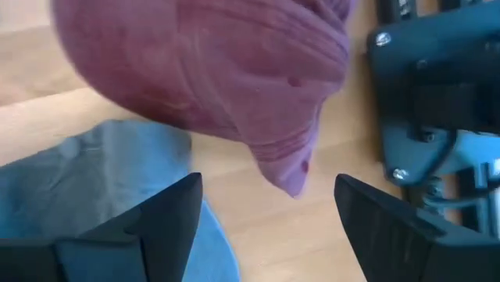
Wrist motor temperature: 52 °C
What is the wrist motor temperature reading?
The wrist motor temperature reads 52 °C.
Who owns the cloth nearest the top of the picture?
The photo can't tell me that.
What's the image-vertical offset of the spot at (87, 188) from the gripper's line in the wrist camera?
down 49 mm
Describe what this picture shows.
A dark gripper is over a light wooden surface with a purplish-pink cloth, a blue-grey cloth and part of a blue and black mechanical device at the right.
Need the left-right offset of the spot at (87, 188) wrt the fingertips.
left 140 mm
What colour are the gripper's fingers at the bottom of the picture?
Black or dark grey
